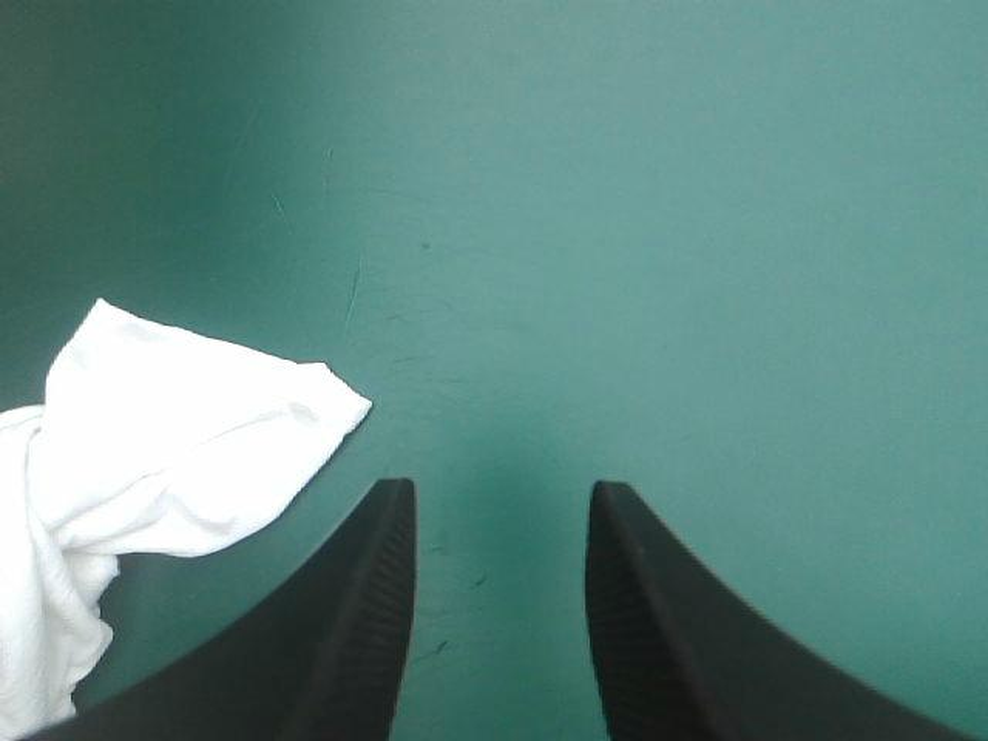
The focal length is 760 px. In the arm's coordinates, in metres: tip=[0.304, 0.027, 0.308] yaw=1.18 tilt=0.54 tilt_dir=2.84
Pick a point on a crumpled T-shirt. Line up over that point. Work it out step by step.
Crumpled T-shirt: at (172, 440)
Going straight down, the gripper lands at: (517, 494)
Gap right in the image ≈ -0.157 m
Gap up in the image ≈ 0.021 m
Image right, in the arm's axes = (cos(yaw), sin(yaw)) = (cos(1.18), sin(1.18)) = (0.381, 0.925)
Image up, in the arm's axes = (-sin(yaw), cos(yaw)) = (-0.925, 0.381)
Move = gap right × image right + gap up × image up = -0.157 × (0.381, 0.925) + 0.021 × (-0.925, 0.381) = (-0.079, -0.137) m
Target = tip + move = (0.304, 0.027) + (-0.079, -0.137) = (0.225, -0.110) m
Distance to move = √((-0.079)² + (-0.137)²) = 0.158 m
Lined up before the move (within 0.02 m)? 0.158 ≥ 0.02, so no
